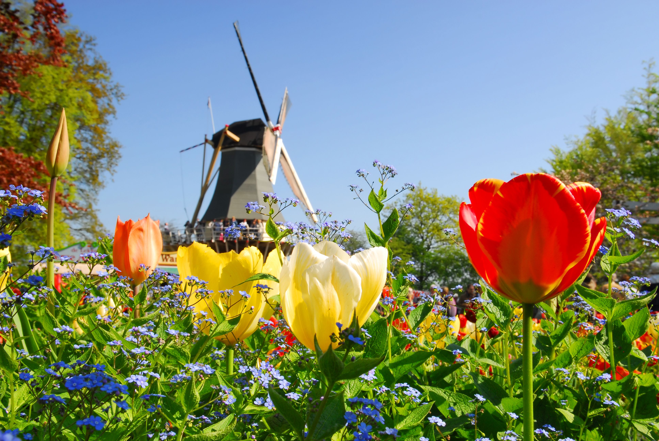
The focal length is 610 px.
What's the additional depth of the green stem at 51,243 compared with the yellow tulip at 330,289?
Close to 18.4 centimetres.
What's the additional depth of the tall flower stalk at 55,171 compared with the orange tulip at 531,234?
Close to 21.9 centimetres.
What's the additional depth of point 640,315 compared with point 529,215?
Close to 9.2 centimetres.
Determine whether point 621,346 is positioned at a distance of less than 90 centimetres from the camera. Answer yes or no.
yes
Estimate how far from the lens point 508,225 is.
Maybe 35.3 centimetres.
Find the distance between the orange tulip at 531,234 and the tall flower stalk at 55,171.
approx 43.7 centimetres
